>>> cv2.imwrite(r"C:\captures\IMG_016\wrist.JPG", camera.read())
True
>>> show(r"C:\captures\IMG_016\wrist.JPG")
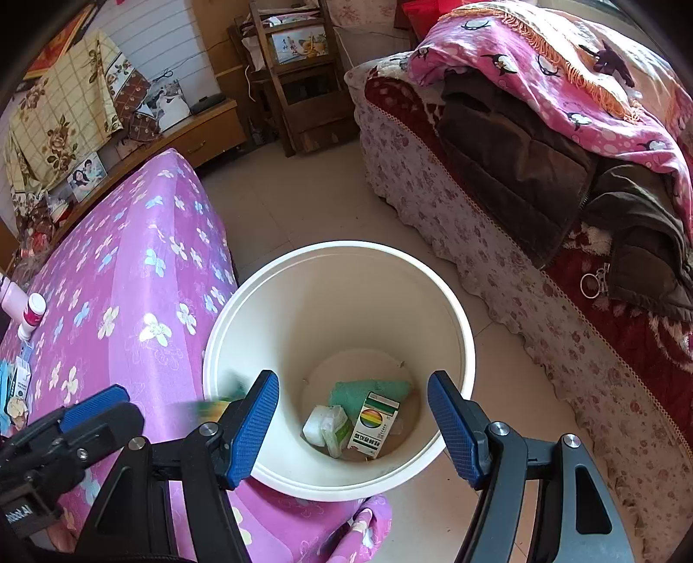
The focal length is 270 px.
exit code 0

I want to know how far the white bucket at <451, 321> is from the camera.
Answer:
about 241 mm
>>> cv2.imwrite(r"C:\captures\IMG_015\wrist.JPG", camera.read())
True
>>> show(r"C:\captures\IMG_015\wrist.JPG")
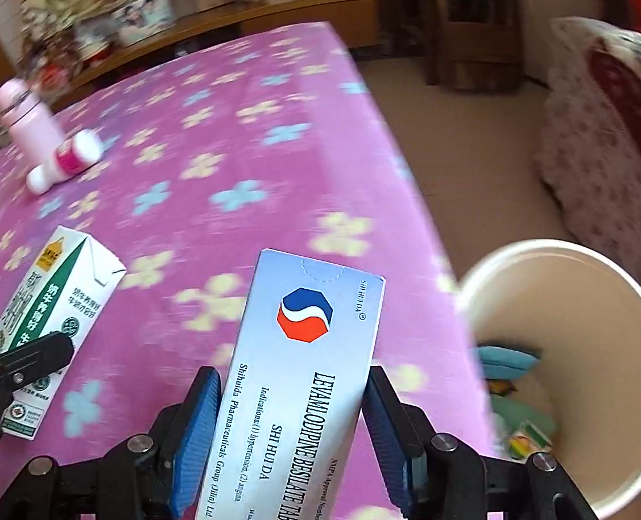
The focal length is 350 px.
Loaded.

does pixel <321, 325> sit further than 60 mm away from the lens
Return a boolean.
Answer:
true
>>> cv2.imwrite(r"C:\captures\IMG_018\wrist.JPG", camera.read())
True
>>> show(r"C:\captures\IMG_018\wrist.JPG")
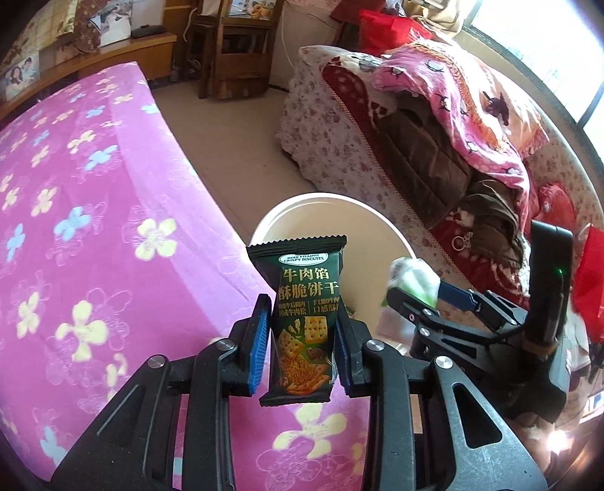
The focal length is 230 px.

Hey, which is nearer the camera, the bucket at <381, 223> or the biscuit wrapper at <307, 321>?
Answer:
the biscuit wrapper
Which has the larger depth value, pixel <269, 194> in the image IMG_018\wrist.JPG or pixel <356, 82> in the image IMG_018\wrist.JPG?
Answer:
pixel <269, 194> in the image IMG_018\wrist.JPG
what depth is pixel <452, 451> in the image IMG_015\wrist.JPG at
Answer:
about 69 mm
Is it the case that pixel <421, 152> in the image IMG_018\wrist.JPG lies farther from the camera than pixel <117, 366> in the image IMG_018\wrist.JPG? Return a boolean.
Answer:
true
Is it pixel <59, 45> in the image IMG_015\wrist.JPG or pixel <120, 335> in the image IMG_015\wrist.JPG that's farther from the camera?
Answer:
pixel <59, 45> in the image IMG_015\wrist.JPG
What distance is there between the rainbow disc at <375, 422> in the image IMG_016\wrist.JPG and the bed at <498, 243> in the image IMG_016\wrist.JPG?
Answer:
about 363 mm
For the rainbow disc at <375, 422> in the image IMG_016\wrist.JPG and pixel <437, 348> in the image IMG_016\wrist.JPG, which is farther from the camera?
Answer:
the rainbow disc at <375, 422> in the image IMG_016\wrist.JPG
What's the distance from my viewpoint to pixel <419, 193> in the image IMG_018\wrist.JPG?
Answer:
about 470 mm
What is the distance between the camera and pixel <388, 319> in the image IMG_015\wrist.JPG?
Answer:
about 190 mm
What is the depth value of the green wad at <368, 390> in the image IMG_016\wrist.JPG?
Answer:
about 396 mm
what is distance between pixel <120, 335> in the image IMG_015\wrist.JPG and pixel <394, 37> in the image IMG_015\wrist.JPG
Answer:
about 1703 mm
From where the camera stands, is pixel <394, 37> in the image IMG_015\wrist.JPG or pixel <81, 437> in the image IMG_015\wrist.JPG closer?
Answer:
pixel <81, 437> in the image IMG_015\wrist.JPG
